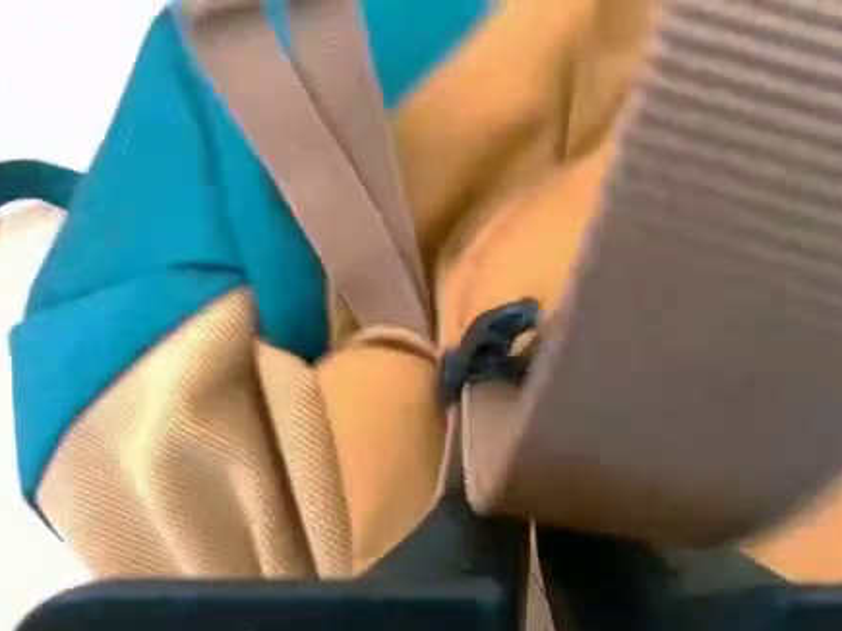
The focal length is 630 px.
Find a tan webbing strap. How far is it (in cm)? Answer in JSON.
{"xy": [233, 39], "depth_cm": 13.3}
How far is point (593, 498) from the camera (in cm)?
7.3
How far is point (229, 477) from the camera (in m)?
0.13
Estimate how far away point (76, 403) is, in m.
0.13
